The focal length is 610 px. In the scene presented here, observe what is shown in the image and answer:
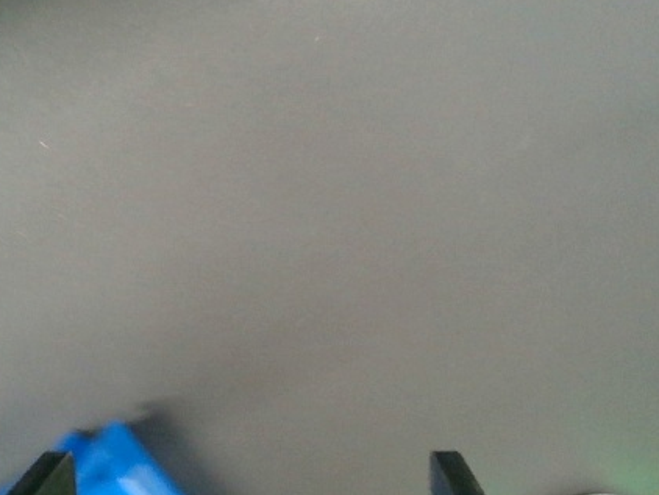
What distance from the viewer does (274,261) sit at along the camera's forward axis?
0.601 meters

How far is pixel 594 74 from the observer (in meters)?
0.581

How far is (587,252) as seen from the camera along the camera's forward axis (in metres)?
0.634

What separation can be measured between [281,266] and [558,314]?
0.971 feet

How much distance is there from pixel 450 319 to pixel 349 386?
129 mm

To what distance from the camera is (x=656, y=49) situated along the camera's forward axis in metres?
0.581

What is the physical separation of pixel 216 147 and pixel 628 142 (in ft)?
1.296

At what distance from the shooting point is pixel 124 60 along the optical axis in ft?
1.739

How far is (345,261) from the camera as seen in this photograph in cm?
60.9

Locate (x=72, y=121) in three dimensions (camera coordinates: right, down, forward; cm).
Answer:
(-23.7, -11.7, 54.0)

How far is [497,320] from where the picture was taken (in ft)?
2.123

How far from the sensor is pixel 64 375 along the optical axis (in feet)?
2.012

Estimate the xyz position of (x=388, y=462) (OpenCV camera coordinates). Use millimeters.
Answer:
(66, 245, 687)

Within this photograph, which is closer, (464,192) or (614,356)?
(464,192)

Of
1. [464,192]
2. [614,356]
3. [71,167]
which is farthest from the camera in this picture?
[614,356]

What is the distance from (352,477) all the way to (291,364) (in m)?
0.161

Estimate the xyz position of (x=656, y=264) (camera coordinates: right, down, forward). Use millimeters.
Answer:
(335, 18, 647)

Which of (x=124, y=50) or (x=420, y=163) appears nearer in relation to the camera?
(x=124, y=50)

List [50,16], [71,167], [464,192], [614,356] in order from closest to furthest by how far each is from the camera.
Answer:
[50,16]
[71,167]
[464,192]
[614,356]

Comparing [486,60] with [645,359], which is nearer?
[486,60]

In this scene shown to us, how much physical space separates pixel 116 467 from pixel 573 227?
510 mm

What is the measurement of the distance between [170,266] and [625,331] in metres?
0.484

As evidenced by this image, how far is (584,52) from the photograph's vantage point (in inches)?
22.60
